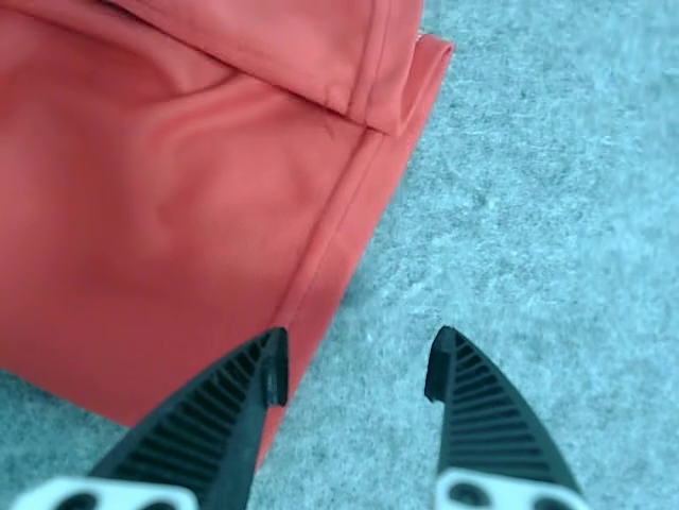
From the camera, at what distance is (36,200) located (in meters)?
0.163

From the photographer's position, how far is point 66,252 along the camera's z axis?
0.161 m

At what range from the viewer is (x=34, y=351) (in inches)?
6.16

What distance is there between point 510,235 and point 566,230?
0.066 feet

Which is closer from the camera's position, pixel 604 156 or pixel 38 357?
pixel 38 357

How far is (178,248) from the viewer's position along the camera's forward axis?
162mm

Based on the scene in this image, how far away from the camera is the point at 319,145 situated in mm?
170

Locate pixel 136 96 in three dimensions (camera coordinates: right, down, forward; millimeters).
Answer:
(-69, -53, 168)

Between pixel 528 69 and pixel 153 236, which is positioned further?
pixel 528 69

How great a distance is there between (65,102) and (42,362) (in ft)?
0.290

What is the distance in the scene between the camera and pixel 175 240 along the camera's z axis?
163mm

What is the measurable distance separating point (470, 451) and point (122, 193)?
0.135 m

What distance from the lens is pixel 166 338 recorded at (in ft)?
0.511

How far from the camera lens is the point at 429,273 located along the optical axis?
0.559 feet

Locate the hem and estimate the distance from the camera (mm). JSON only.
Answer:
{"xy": [350, 223], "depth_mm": 166}

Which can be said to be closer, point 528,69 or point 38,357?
point 38,357

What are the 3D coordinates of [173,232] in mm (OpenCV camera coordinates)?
(-54, -6, 163)

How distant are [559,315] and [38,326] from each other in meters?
0.175
